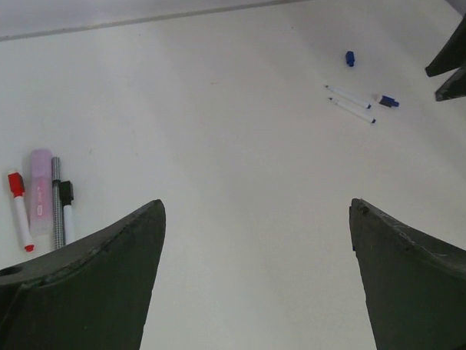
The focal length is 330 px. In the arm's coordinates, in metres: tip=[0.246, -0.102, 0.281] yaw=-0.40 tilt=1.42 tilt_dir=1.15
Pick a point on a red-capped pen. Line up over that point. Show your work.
Red-capped pen: at (20, 209)
Going straight down, the gripper lands at: (224, 303)
Gap right in the image ~ -0.252 m
Gap up in the image ~ 0.097 m
Image right, in the arm's axes = (cos(yaw), sin(yaw)) = (cos(-0.40), sin(-0.40)) = (0.921, -0.389)
Image up, in the arm's axes = (-sin(yaw), cos(yaw)) = (0.389, 0.921)
Move = gap right * image right + gap up * image up = -0.252 * (0.921, -0.389) + 0.097 * (0.389, 0.921) = (-0.194, 0.187) m
New position = tip + move = (0.246, -0.102) + (-0.194, 0.187) = (0.052, 0.085) m
Distance to move = sqrt((-0.194)**2 + 0.187**2) = 0.269 m
Lined up already (within 0.02 m)? 0.269 >= 0.02, so no
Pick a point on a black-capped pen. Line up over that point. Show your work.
Black-capped pen: at (67, 211)
Going straight down, the gripper lands at: (224, 303)
Gap right in the image ~ -0.199 m
Gap up in the image ~ 0.098 m
Image right, in the arm's axes = (cos(yaw), sin(yaw)) = (cos(-0.40), sin(-0.40)) = (0.921, -0.389)
Image up, in the arm's axes = (-sin(yaw), cos(yaw)) = (0.389, 0.921)
Move = gap right * image right + gap up * image up = -0.199 * (0.921, -0.389) + 0.098 * (0.389, 0.921) = (-0.145, 0.168) m
New position = tip + move = (0.246, -0.102) + (-0.145, 0.168) = (0.101, 0.066) m
Distance to move = sqrt((-0.145)**2 + 0.168**2) = 0.222 m
Lined up already (within 0.02 m)? 0.222 >= 0.02, so no
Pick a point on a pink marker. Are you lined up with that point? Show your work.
Pink marker: at (41, 203)
Going straight down, the gripper lands at: (224, 303)
Gap right in the image ~ -0.229 m
Gap up in the image ~ 0.105 m
Image right, in the arm's axes = (cos(yaw), sin(yaw)) = (cos(-0.40), sin(-0.40)) = (0.921, -0.389)
Image up, in the arm's axes = (-sin(yaw), cos(yaw)) = (0.389, 0.921)
Move = gap right * image right + gap up * image up = -0.229 * (0.921, -0.389) + 0.105 * (0.389, 0.921) = (-0.170, 0.186) m
New position = tip + move = (0.246, -0.102) + (-0.170, 0.186) = (0.076, 0.084) m
Distance to move = sqrt((-0.170)**2 + 0.186**2) = 0.252 m
Lined up (within 0.02 m)? 0.252 >= 0.02, so no
